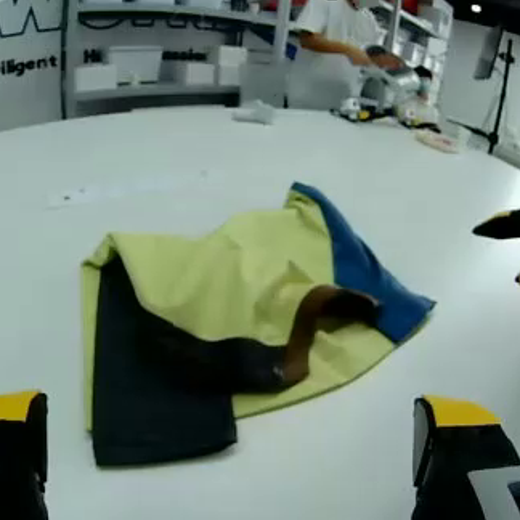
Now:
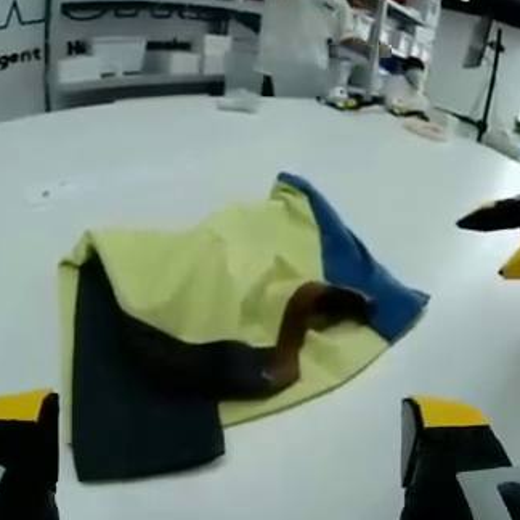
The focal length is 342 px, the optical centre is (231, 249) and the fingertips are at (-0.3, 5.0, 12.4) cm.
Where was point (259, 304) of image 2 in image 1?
[272, 305]
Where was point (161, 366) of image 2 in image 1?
[178, 360]
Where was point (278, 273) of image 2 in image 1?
[290, 277]
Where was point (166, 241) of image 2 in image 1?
[184, 245]
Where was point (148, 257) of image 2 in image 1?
[167, 260]
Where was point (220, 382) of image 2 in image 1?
[234, 377]
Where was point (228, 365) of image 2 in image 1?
[242, 361]
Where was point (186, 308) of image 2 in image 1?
[204, 308]
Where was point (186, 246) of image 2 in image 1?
[204, 250]
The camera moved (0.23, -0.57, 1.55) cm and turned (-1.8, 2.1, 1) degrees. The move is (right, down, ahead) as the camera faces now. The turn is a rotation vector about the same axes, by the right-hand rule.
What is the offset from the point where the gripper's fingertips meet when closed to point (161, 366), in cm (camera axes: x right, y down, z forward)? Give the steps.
Same point in image 1: (178, 360)
Lens distortion: too large to triangulate
Depth ≈ 20.7 cm
Right of the camera ≈ -4.5 cm
Down from the camera ≈ 7.5 cm
From the fingertips = (right, down, depth) - fingertips = (-4.5, 7.5, 20.7) - (-0.3, 5.0, 12.4) = (-4.2, 2.5, 8.3) cm
Would closing now pinch that exact spot? no
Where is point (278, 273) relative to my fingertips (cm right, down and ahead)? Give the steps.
Same point in image 1: (290, 277)
Lens distortion: small
Corrected for the turn = (290, 277) rotated by (1.8, -2.1, -1) degrees = (277, 265)
Shift in y = 265 - 273 = -8 px, too small to triangulate
Depth ≈ 28.3 cm
Right of the camera = (x - centre x) * depth / focal length = (278 - 231) * 28.3 / 342 = 3.9 cm
Down from the camera = (y - centre y) * depth / focal length = (273 - 249) * 28.3 / 342 = 2.0 cm
From the fingertips = (right, down, depth) - fingertips = (3.9, 2.0, 28.3) - (-0.3, 5.0, 12.4) = (4.2, -3.0, 15.9) cm
Would closing now pinch that exact spot? no
